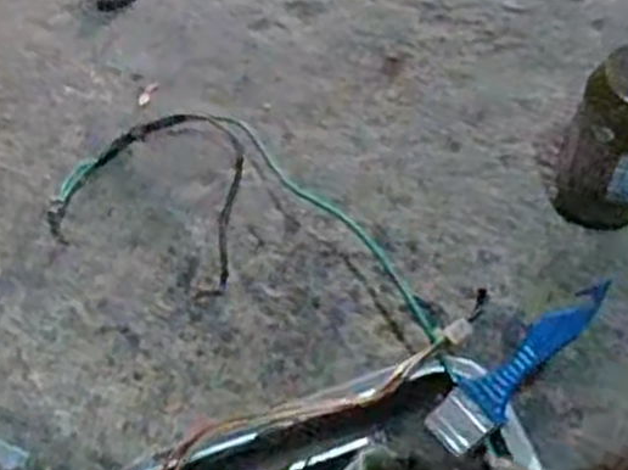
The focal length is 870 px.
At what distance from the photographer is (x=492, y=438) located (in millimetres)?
541

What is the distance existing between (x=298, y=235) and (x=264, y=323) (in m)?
0.078

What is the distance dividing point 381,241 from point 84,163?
249mm

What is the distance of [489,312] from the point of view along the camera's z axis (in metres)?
0.636

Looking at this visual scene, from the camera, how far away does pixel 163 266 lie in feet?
2.143

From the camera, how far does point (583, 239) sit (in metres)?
0.662

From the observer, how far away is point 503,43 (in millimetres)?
764

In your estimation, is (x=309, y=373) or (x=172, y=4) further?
(x=172, y=4)

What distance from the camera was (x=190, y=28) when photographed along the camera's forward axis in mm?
772

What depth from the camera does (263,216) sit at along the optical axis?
26.67 inches

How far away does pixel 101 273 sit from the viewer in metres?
0.646

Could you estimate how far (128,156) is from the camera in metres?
0.702

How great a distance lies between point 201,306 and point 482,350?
204 mm

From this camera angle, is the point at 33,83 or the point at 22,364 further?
the point at 33,83

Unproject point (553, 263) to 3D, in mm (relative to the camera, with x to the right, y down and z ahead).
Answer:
(176, 21, 652)

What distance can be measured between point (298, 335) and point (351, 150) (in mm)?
171

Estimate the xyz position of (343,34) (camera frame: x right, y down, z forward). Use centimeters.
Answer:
(2.6, -17.9, 77.8)

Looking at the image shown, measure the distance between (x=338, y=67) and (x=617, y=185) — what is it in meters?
0.264

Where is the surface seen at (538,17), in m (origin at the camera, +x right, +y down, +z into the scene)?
(0.198, -0.193, 0.780)

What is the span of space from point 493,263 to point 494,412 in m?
0.149

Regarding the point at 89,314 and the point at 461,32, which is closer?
the point at 89,314
